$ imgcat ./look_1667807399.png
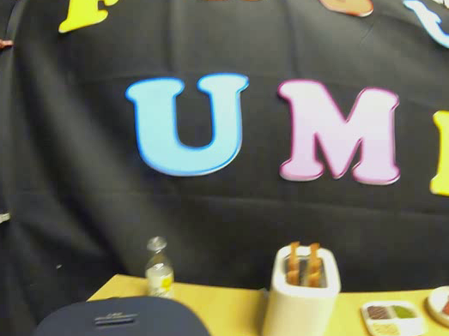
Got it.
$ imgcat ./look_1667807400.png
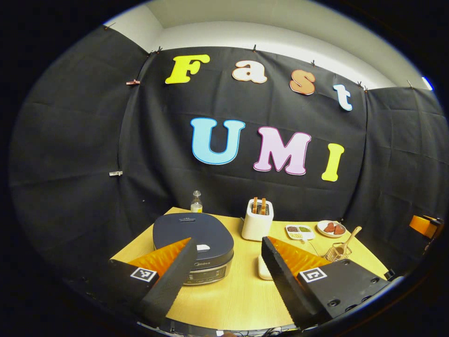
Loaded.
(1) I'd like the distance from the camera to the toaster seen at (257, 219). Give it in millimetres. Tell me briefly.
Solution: About 588 millimeters.
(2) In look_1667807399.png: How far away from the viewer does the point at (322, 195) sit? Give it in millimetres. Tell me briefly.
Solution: About 688 millimeters.
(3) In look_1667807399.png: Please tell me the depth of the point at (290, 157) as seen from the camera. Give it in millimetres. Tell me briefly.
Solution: Approximately 696 millimeters.
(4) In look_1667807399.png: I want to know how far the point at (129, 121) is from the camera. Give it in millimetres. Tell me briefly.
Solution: Looks like 730 millimeters.
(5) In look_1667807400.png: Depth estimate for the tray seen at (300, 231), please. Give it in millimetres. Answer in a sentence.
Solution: It's about 674 millimeters away.
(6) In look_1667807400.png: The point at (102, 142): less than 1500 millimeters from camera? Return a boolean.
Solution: true
